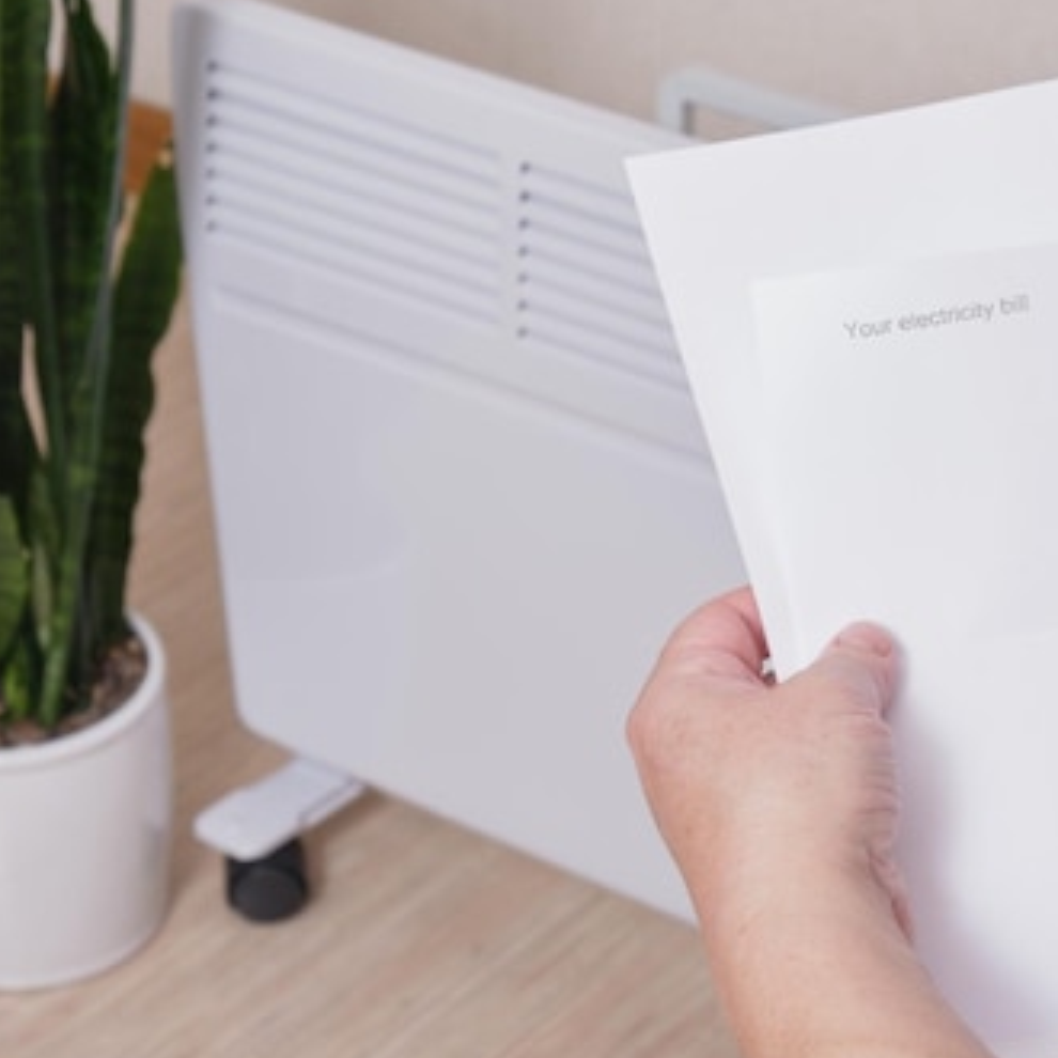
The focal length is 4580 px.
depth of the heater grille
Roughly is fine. 1.9 meters
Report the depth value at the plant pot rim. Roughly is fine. 1.9 meters
